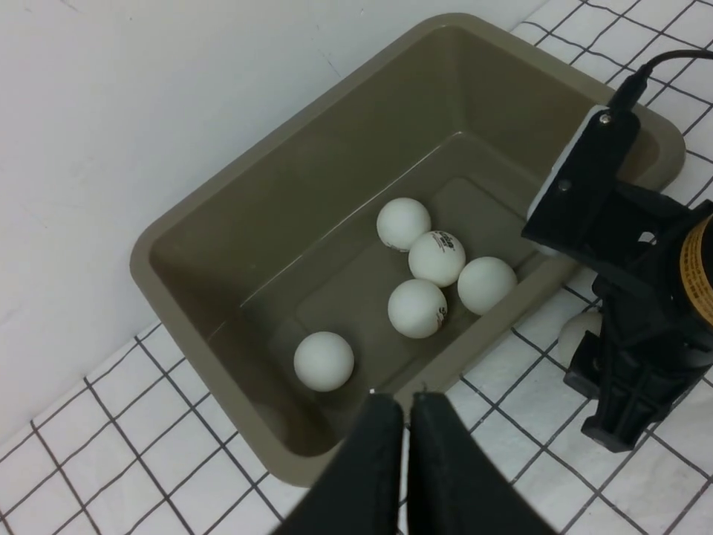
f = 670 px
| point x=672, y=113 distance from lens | 50.5 cm |
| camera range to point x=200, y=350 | 39.6 cm |
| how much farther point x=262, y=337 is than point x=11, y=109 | 10.8 cm |
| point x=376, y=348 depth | 46.1 cm |
